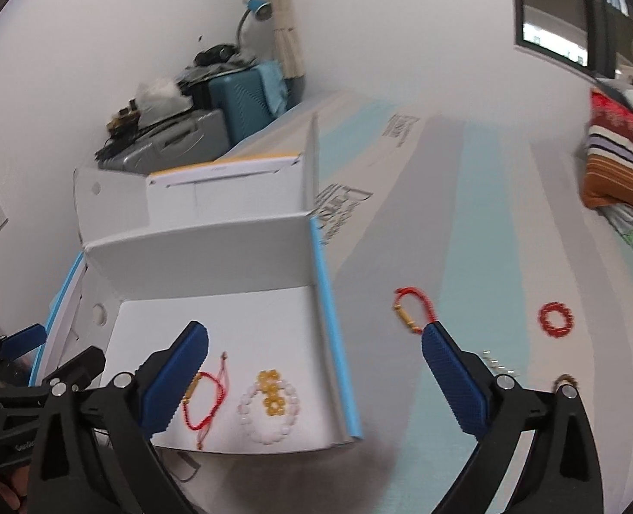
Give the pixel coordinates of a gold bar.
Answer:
[191,388]

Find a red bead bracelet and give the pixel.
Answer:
[555, 319]

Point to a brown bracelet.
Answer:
[565, 380]

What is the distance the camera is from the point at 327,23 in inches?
33.28

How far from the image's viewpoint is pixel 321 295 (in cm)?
22.1

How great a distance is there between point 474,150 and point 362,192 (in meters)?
0.503

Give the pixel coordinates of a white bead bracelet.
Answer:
(267,419)

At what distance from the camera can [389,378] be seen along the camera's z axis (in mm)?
267

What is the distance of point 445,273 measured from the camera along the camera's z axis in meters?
0.375

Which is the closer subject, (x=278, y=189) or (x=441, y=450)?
(x=441, y=450)

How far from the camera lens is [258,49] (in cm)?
97.9

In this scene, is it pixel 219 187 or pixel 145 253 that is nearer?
pixel 145 253

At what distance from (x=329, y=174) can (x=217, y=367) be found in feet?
1.661

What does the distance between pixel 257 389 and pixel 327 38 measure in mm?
1303

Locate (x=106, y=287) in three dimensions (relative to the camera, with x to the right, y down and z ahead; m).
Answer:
(-0.325, 0.050, 0.317)

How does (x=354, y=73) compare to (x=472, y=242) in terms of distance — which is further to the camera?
(x=354, y=73)

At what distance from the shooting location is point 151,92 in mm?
608

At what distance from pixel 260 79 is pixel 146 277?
94.7 centimetres

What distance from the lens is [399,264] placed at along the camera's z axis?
396 millimetres

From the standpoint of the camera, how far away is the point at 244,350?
300 millimetres

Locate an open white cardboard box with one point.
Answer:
(207, 255)

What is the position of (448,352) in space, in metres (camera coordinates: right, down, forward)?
(0.049, 0.036, 0.087)
